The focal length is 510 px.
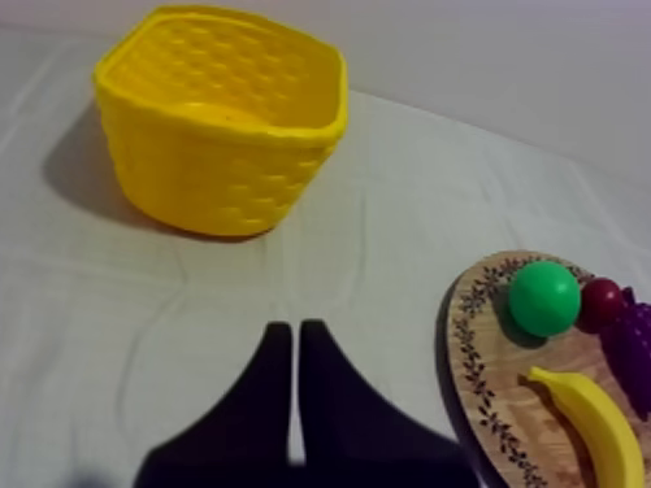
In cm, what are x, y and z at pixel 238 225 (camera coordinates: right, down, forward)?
(-6.9, -1.5, 39.5)

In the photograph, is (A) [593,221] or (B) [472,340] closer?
(B) [472,340]

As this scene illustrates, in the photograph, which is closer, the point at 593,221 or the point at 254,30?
the point at 254,30

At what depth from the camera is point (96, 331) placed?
307mm

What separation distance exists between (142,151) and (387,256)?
236mm

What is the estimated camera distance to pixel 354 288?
0.415 meters

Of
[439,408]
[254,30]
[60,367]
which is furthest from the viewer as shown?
[254,30]

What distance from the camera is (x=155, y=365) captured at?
30.4 centimetres

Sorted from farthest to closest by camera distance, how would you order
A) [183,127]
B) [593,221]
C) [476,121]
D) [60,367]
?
[476,121], [593,221], [183,127], [60,367]

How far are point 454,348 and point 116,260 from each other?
269mm

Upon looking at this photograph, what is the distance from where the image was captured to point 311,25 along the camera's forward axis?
2.121ft

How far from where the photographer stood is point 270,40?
494 millimetres

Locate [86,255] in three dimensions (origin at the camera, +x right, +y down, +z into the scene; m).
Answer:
(-0.182, 0.008, 0.353)

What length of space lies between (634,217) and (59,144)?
0.830 metres

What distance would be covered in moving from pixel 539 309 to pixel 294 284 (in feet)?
0.685

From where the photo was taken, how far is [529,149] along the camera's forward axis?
2.480 ft

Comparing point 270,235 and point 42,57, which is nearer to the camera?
point 270,235

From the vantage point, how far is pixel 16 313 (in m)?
0.293

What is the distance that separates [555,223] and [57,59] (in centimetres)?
69.1

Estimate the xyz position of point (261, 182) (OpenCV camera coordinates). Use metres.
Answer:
(-0.046, -0.045, 0.362)

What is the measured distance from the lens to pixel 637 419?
38.9 cm

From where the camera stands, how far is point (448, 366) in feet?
1.205

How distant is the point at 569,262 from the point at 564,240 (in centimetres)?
6.5
